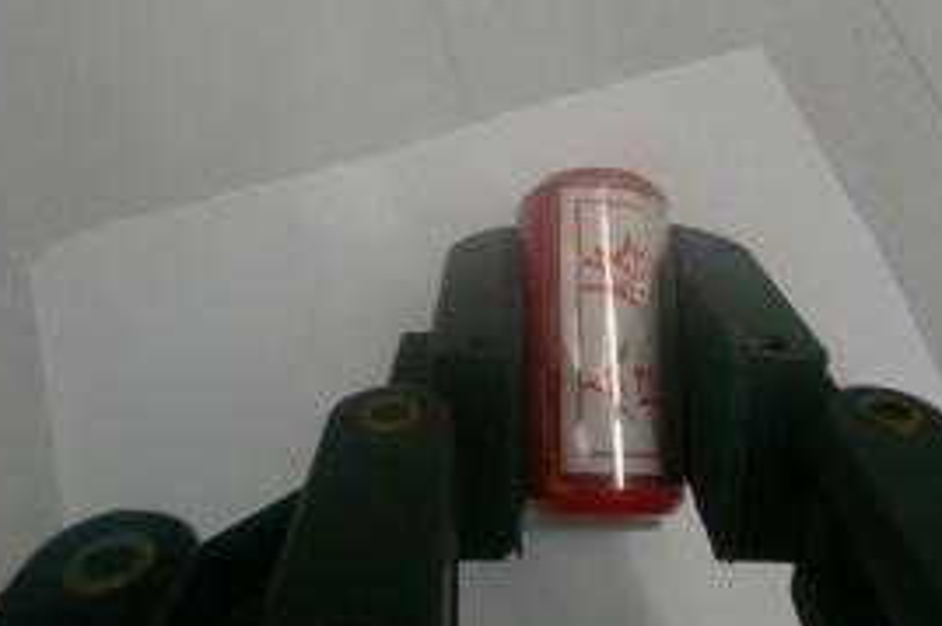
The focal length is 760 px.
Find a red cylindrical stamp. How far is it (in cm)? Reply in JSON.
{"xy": [600, 449], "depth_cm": 8.7}
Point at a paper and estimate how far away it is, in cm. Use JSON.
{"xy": [229, 309], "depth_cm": 13.3}
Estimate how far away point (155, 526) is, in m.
0.061
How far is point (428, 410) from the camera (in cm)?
7.1
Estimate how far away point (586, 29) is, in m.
0.158
